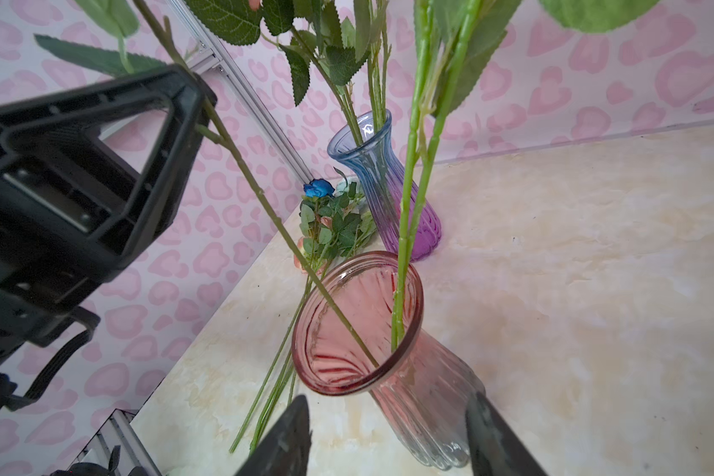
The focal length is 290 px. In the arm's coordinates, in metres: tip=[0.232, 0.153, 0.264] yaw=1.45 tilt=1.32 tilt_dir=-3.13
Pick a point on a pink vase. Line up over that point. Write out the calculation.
Pink vase: at (412, 405)
Going straight down, the gripper lands: below the image
Offset right in the image: about -0.039 m
Offset up in the image: about 0.048 m
Image right, in the arm's axes = (cos(yaw), sin(yaw)) = (cos(1.45), sin(1.45)) = (0.121, 0.993)
Image up, in the arm's axes = (-sin(yaw), cos(yaw)) = (-0.993, 0.121)
Move = offset right * image right + offset up * image up = -0.039 * (0.121, 0.993) + 0.048 * (-0.993, 0.121) = (-0.052, -0.033) m
New position = tip + move = (0.232, 0.153) + (-0.052, -0.033) = (0.180, 0.120) m
Length of the move = sqrt((-0.052)^2 + (-0.033)^2) = 0.062 m
Lined up to begin with (within 0.02 m)? 0.062 >= 0.02, so no
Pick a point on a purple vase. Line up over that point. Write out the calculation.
Purple vase: at (373, 162)
Going straight down, the gripper lands: below the image
Offset right in the image: about -0.049 m
Offset up in the image: about 0.319 m
Image right, in the arm's axes = (cos(yaw), sin(yaw)) = (cos(1.45), sin(1.45)) = (0.121, 0.993)
Image up, in the arm's axes = (-sin(yaw), cos(yaw)) = (-0.993, 0.121)
Move = offset right * image right + offset up * image up = -0.049 * (0.121, 0.993) + 0.319 * (-0.993, 0.121) = (-0.323, -0.010) m
New position = tip + move = (0.232, 0.153) + (-0.323, -0.010) = (-0.091, 0.143) m
Length of the move = sqrt((-0.323)^2 + (-0.010)^2) = 0.323 m
Lined up to begin with (within 0.02 m)? 0.323 >= 0.02, so no
